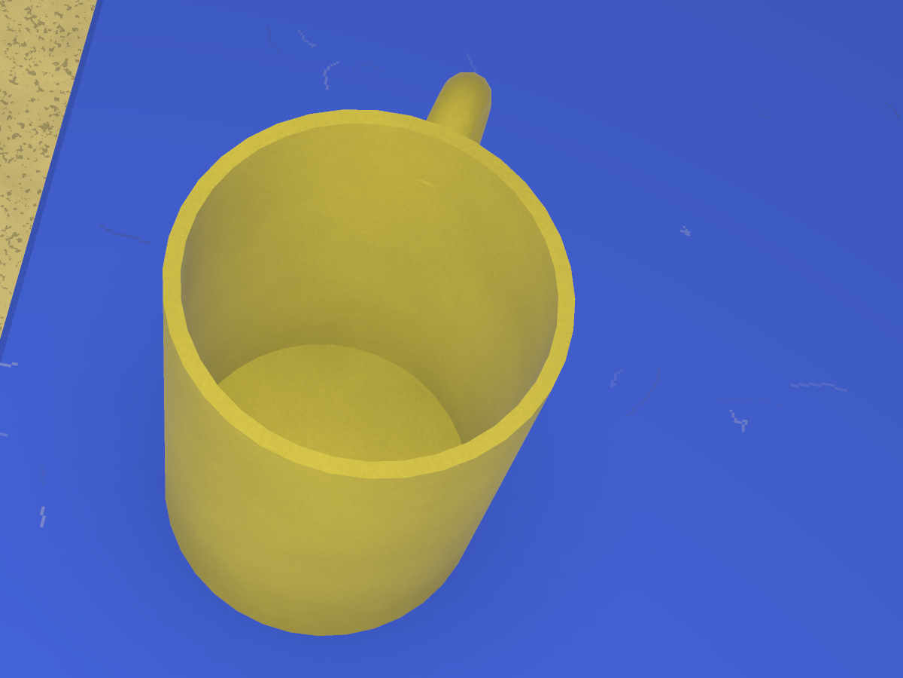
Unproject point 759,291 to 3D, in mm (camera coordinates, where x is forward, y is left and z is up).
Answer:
(397, -78, 12)

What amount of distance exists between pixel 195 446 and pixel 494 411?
0.074m

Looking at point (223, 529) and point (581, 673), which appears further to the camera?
point (581, 673)

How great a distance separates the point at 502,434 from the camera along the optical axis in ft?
0.858

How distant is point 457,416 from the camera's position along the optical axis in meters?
0.359

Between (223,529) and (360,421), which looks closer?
(223,529)

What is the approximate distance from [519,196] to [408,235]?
41 mm

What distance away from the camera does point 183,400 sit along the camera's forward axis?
27.0 centimetres

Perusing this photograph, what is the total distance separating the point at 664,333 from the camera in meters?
0.388

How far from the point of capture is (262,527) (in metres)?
0.287

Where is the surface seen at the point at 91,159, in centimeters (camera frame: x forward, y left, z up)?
(38.3, 8.8, 4.4)

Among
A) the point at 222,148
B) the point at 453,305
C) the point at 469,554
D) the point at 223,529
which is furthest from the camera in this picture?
the point at 222,148

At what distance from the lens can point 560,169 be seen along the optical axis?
1.325ft

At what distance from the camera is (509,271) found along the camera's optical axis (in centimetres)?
30.0

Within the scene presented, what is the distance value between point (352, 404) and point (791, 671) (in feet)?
0.383

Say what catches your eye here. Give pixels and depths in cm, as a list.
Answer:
- mug (354, 353): 36.7 cm

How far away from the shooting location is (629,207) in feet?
1.319

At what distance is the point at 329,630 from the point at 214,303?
7.7 cm
